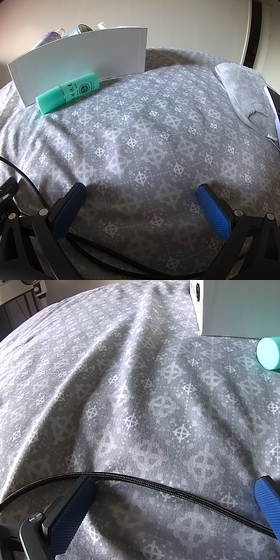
1. Range to point (114, 538)? Give it in centimetres. Roughly is fine. Spell it out.
nine centimetres
2. what is distance of point (190, 422) to the camera
Give it in centimetres. Roughly is fine. Spell it out.
thirteen centimetres
3. So how far away from us is point (80, 374) in this picture? Give it in centimetres. Roughly is fine. Spell it out.
eighteen centimetres
4. Not the pixel distance, the real one: how far is point (90, 538) from point (190, 422)? Give it in centimetres. Roughly is fine. Spell it out.
ten centimetres
5. point (90, 538) further than 20 centimetres from cam
no
6. From the camera's viewpoint, is point (73, 527) closer in than point (209, 377)?
yes
